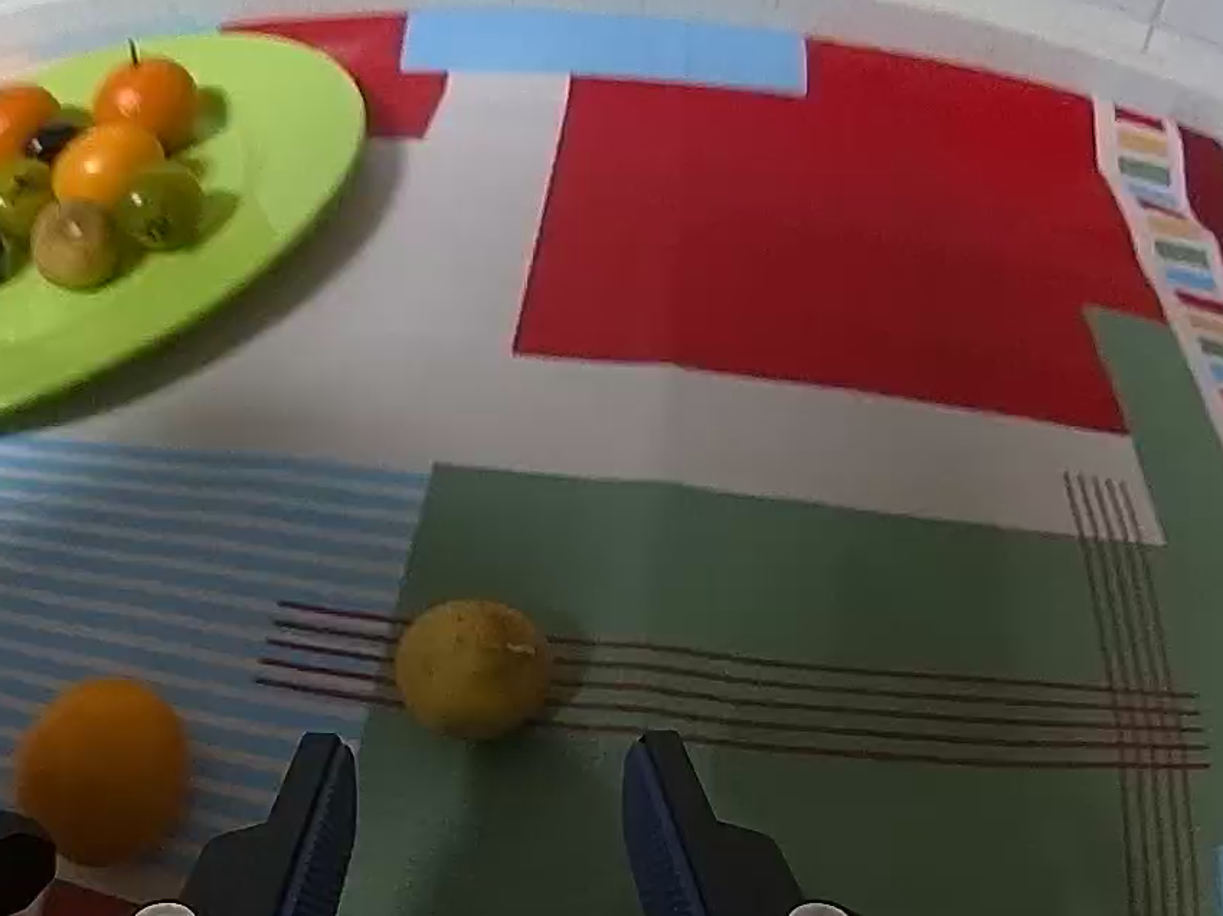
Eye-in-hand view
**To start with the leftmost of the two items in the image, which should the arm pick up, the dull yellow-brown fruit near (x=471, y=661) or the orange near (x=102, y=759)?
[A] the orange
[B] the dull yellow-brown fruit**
[A] the orange

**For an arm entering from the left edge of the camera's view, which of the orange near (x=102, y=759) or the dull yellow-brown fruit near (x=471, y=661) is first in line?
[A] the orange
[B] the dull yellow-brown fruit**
[A] the orange

